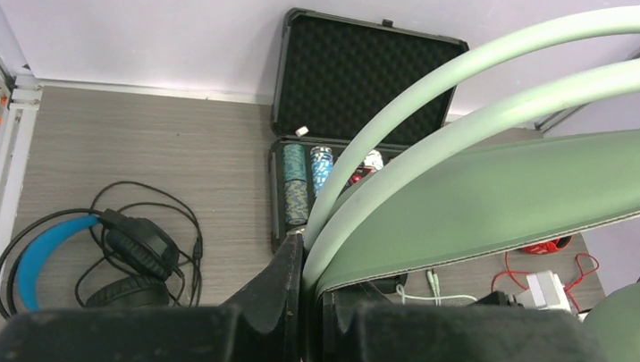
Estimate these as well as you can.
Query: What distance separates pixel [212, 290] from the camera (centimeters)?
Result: Close to 59.3 centimeters.
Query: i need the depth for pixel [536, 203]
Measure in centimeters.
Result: About 9.0 centimeters.
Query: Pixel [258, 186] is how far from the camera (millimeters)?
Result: Pixel [258, 186] sits about 696 millimeters away.
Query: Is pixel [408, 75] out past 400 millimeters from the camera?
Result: Yes.
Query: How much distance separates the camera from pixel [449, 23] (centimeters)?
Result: Somewhere near 69.2 centimeters.
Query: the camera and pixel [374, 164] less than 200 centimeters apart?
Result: Yes.
